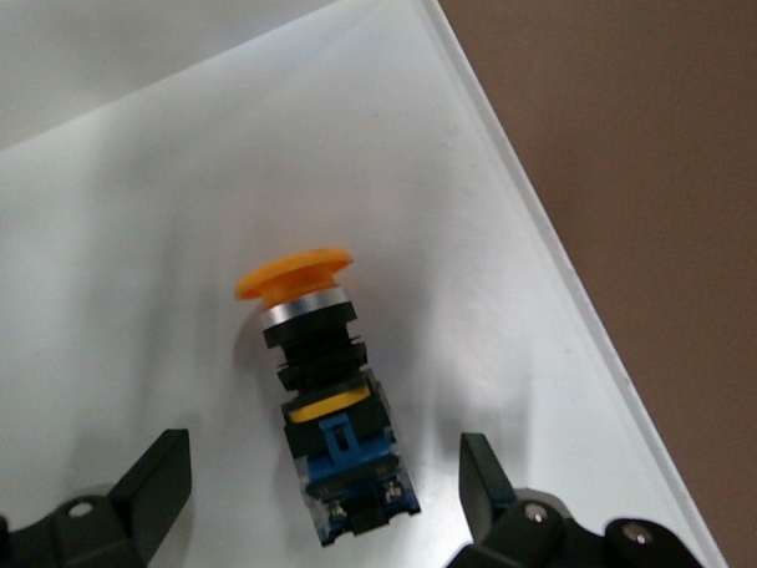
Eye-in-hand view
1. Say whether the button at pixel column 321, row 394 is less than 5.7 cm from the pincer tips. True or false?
true
